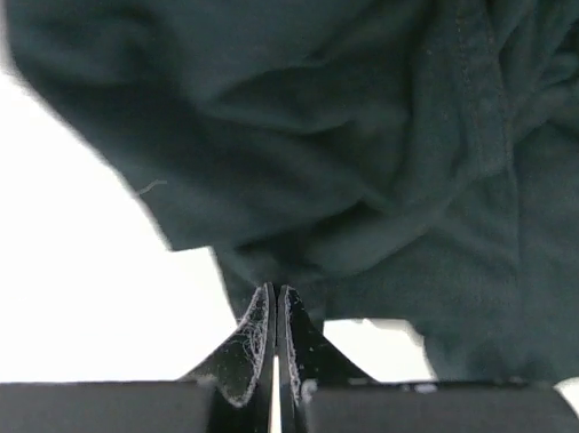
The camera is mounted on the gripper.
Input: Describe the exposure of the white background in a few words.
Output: Very bright and overexposed
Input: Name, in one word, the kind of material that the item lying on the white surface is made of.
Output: Fabric
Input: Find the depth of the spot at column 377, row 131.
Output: I'd estimate 0.155 meters.
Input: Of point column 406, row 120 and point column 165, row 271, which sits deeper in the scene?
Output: It would be point column 165, row 271.
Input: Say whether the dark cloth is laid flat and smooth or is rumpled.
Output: The dark cloth is rumpled, with loose folds and creases.
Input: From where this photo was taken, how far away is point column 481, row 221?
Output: Estimated at 0.167 meters.
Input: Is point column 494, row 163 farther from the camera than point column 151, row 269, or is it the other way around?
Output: Point column 151, row 269 is farther.
